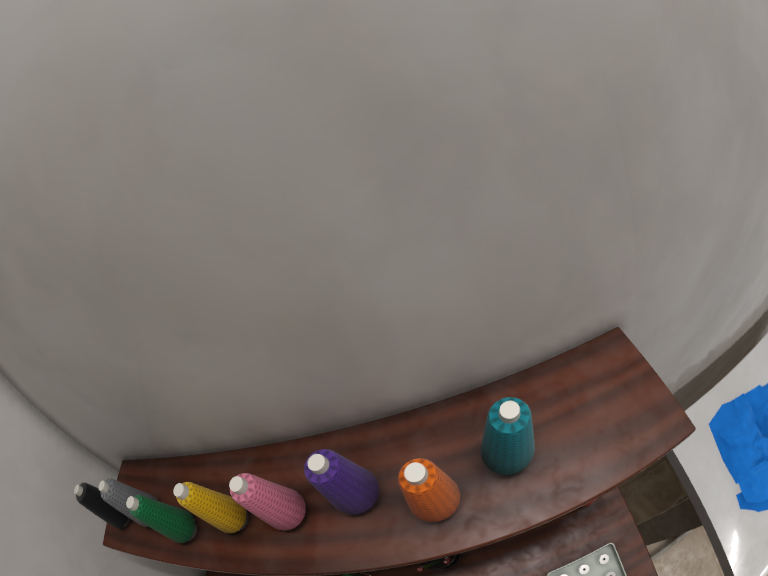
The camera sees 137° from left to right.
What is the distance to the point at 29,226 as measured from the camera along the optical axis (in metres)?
0.177

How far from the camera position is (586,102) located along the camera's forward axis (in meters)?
0.204

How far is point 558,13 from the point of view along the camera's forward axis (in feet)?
0.519

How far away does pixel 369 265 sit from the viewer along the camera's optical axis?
0.270 metres

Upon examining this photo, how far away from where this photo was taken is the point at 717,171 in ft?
0.831

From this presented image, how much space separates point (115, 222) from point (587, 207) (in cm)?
43.8

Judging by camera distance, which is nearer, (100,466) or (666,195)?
(666,195)

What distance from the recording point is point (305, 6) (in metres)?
0.147

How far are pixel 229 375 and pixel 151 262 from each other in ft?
0.512

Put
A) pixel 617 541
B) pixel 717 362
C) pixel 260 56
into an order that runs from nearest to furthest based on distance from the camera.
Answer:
1. pixel 260 56
2. pixel 617 541
3. pixel 717 362

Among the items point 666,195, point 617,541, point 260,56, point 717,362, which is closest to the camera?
point 260,56

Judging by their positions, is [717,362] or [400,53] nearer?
[400,53]

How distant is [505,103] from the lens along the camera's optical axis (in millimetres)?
203

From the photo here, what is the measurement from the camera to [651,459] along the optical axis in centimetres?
23.5

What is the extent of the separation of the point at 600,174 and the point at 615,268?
0.135 m

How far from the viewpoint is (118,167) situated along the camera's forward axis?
0.180 metres

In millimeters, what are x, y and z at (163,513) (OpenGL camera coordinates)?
(-292, -298, -277)

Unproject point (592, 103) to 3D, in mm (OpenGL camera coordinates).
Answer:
(181, 160, -205)

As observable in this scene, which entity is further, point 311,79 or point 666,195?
point 666,195

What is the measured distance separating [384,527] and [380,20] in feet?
1.517

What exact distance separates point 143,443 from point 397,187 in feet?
1.904

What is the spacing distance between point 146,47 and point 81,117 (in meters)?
0.082

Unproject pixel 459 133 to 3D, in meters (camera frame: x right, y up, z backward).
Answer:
(0.056, 0.115, -0.215)
